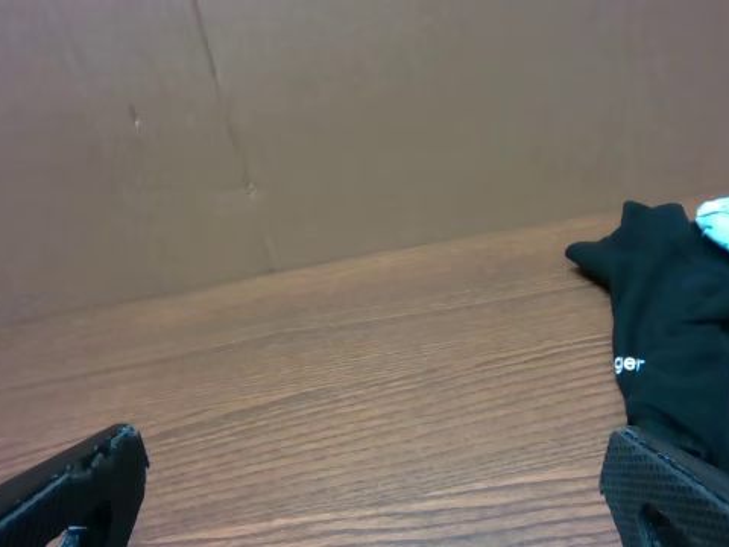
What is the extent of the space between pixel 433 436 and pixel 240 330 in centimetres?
26.4

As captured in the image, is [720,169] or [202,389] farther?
[720,169]

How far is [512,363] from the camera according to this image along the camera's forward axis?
39.2 cm

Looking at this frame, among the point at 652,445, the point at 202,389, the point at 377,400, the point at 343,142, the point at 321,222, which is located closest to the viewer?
the point at 652,445

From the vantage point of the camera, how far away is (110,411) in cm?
44.1

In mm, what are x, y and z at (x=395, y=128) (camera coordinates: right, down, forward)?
(36, -166, 564)

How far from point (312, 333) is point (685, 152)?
19.81 inches

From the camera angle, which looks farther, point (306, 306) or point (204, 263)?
point (204, 263)

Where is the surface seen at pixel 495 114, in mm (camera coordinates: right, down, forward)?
(151, -182, 562)

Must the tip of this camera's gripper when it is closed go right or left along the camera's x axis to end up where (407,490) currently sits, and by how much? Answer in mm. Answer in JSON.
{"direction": "right", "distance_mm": 25}

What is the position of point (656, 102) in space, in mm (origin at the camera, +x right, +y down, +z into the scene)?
(342, -200, 564)

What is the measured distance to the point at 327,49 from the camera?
0.53m

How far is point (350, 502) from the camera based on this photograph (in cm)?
30.5

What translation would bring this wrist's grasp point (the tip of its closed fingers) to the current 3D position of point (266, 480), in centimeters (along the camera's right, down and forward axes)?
(-6.8, 10.5, 23.8)

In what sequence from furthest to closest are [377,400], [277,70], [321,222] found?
[321,222] > [277,70] > [377,400]

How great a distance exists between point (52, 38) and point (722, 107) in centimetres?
74.8

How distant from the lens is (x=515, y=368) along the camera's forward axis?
386mm

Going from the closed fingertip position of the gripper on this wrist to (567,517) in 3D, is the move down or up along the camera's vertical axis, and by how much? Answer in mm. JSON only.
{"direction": "down", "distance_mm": 100}

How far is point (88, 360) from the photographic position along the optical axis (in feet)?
1.75

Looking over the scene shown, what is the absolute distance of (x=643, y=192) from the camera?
24.13 inches

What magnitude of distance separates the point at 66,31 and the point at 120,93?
0.242 ft

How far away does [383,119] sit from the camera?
1.835 feet

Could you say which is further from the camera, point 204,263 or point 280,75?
point 204,263

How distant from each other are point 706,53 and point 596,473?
0.51 metres

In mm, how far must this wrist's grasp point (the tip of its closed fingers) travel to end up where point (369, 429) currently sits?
275

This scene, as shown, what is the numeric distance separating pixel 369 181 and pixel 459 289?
0.17 m

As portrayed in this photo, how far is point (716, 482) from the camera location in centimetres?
6.8
